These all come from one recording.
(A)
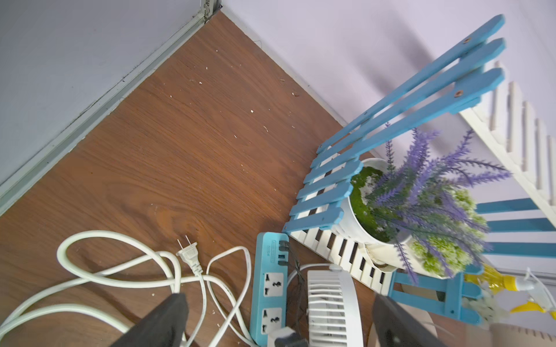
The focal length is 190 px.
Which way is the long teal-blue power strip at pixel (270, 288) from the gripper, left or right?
Left.
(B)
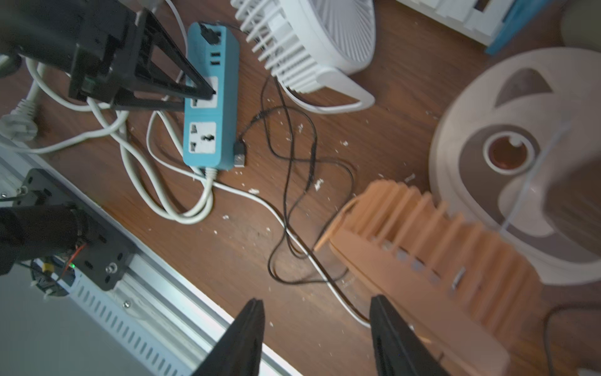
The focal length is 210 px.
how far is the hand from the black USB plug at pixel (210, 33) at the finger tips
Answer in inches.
11.2 inches.
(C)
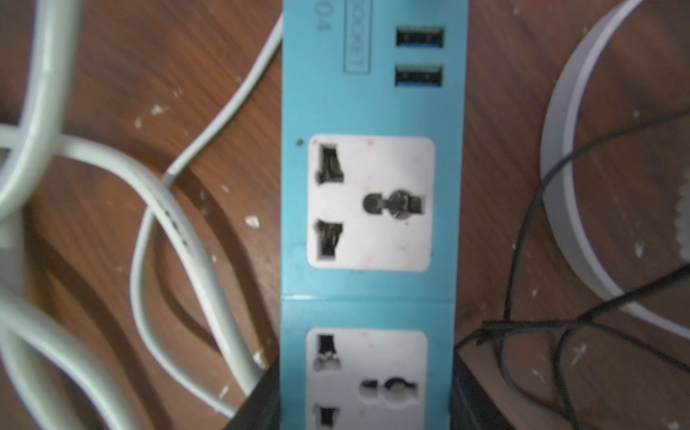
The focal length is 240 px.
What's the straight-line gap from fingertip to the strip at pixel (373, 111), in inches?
3.3 inches.
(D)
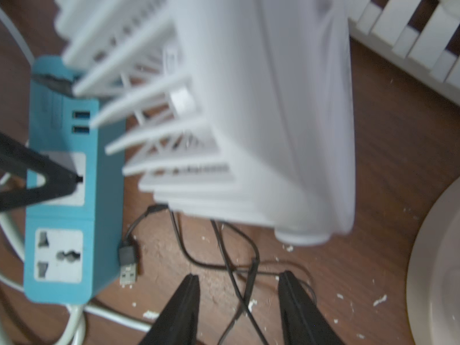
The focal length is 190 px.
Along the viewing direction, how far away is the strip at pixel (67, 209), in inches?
5.2 inches.
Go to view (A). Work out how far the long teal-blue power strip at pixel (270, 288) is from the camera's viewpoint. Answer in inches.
12.3 inches.
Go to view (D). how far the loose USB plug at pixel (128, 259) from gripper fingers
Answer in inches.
4.3 inches.
